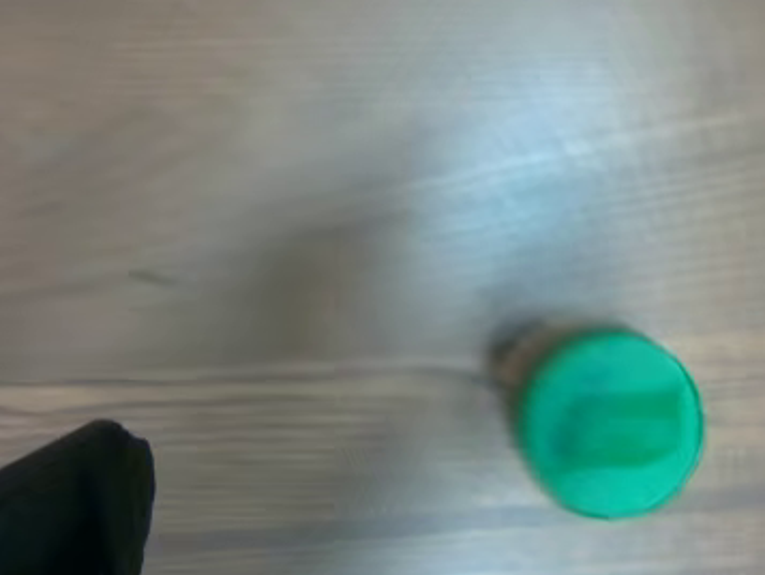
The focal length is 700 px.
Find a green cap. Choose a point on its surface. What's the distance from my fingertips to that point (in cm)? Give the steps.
Where the fingertips would meet: pixel (467, 465), depth ≈ 9.5 cm
Green cap: pixel (611, 413), depth ≈ 24.5 cm
Forward = object depth − fingertip depth = 24.5 − 9.5 = 15.0 cm
Right of the fingertips ≈ 4.9 cm
Down from the fingertips ≈ 3.5 cm
Total distance = √(forward² + right² + down²) = √(15.0² + 4.9² + 3.5²) = 16.2 cm
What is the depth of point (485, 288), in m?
0.327
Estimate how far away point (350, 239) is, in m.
0.322
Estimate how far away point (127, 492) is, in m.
0.097
